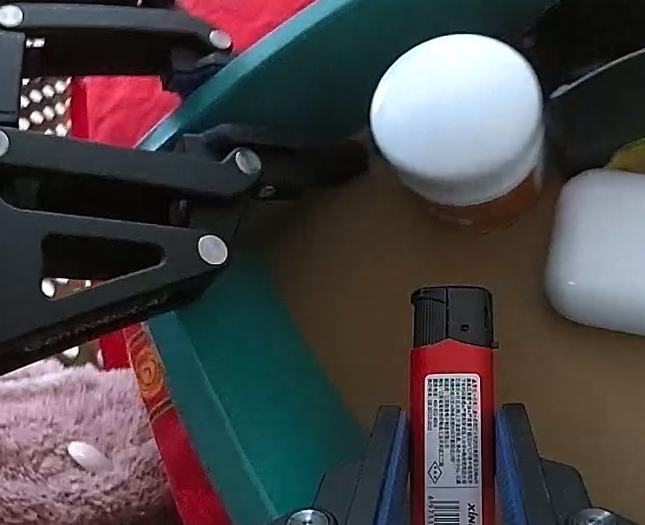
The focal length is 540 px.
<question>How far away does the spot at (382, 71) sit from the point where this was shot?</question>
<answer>157 mm</answer>
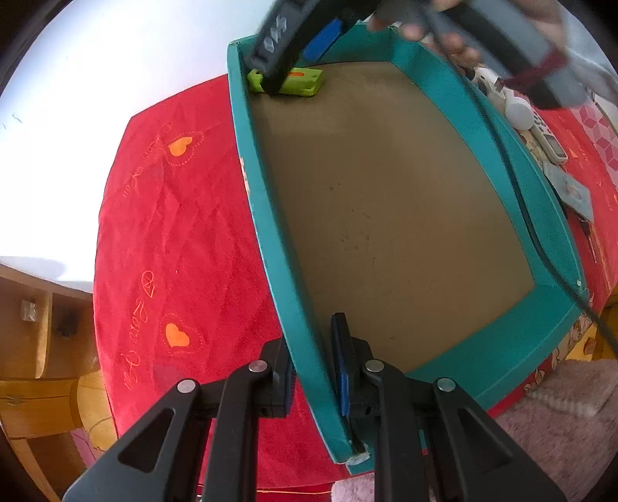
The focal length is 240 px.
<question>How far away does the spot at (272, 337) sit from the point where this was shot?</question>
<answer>132 mm</answer>
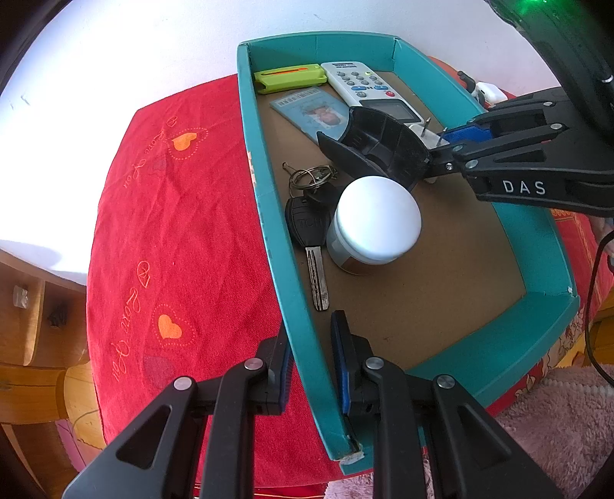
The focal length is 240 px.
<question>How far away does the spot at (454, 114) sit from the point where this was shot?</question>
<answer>159 mm</answer>
